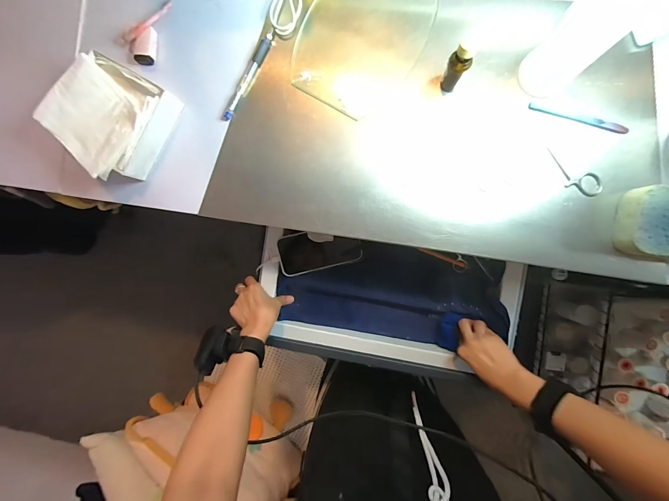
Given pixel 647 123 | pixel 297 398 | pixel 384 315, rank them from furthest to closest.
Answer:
pixel 297 398
pixel 384 315
pixel 647 123

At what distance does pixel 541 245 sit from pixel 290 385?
708mm

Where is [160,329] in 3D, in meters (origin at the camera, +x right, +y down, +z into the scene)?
(-1.183, 0.542, 2.040)

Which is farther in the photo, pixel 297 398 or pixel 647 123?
pixel 297 398

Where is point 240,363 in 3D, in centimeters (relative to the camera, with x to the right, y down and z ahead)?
(-12.8, 15.5, 40.9)

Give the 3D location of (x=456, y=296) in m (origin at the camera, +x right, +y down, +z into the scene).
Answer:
(0.218, 0.082, 0.533)

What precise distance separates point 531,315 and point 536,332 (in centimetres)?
6.2

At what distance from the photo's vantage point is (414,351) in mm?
540

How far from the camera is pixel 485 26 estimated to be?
1.249 feet

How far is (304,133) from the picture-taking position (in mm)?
406

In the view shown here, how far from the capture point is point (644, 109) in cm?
36.4

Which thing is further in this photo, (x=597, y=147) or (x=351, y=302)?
(x=351, y=302)

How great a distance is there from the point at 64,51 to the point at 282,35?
1.301 ft

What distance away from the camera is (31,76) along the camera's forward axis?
473mm

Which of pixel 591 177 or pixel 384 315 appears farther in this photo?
pixel 384 315

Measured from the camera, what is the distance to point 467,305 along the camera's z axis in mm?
525

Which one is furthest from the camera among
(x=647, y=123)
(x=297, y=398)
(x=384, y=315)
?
(x=297, y=398)

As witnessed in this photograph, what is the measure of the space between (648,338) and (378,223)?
89.0cm

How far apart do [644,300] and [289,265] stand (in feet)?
3.398

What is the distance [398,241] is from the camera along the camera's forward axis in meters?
0.391

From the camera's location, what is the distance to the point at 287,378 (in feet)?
2.732

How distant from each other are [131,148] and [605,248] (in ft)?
2.022

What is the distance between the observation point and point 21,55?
47.2 centimetres
